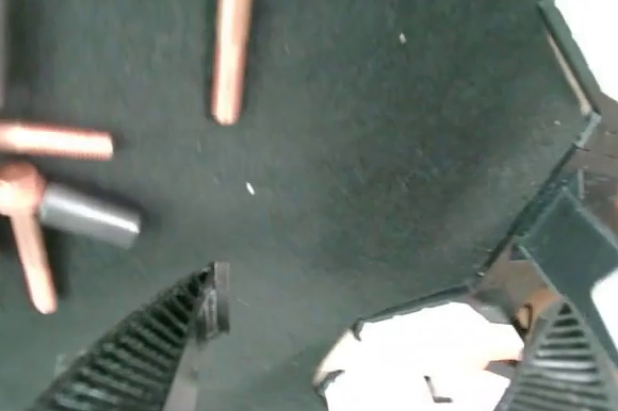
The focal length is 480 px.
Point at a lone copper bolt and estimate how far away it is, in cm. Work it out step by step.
Position in the image: (231, 36)
Edge pixels: (215, 42), (246, 43)
Apparent size = √((246 − 215)² + (43 − 42)²) = 31 px
Real size ≈ 1.0 cm
Distance from the camera = focal length × real size / apparent size = 480 × 1.0 / 31 = 15.5 cm
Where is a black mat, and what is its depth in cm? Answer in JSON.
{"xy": [384, 121], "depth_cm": 18.0}
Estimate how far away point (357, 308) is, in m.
0.24
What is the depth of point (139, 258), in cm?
21.0
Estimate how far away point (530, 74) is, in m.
0.18
